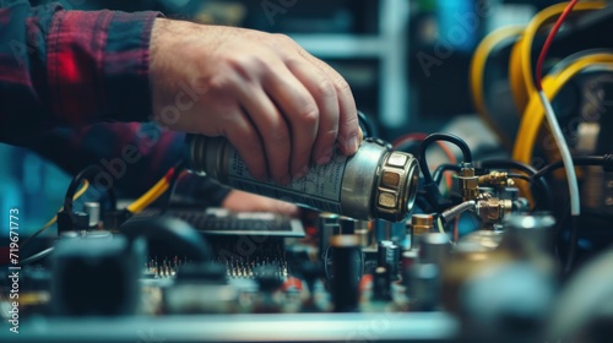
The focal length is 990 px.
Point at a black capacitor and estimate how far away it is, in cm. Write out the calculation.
Location: (345, 272)
Edge pixels: (345, 311), (346, 235)
Apparent size = √((346 − 345)² + (311 − 235)²) = 76 px
Real size ≈ 4.9 cm
Depth = focal length × real size ÷ apparent size = 990 × 4.9 ÷ 76 = 63.8 cm
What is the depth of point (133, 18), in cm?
87.0
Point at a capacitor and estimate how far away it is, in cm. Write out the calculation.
Location: (321, 184)
Edge pixels: (186, 159), (415, 191)
Apparent size = √((415 − 186)² + (191 − 159)²) = 231 px
Real size ≈ 18.7 cm
Depth = focal length × real size ÷ apparent size = 990 × 18.7 ÷ 231 = 80.1 cm
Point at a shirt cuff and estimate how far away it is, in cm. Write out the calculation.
Location: (99, 66)
Edge pixels: (91, 123), (106, 10)
Apparent size = √((106 − 91)² + (123 − 10)²) = 114 px
Real size ≈ 10.0 cm
Depth = focal length × real size ÷ apparent size = 990 × 10.0 ÷ 114 = 86.8 cm
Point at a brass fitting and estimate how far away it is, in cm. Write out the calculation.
Location: (493, 210)
Edge pixels: (477, 214), (511, 205)
Apparent size = √((511 − 477)² + (214 − 205)²) = 35 px
Real size ≈ 2.8 cm
Depth = focal length × real size ÷ apparent size = 990 × 2.8 ÷ 35 = 79.2 cm
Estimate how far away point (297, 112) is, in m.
0.80
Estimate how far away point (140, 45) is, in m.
0.85
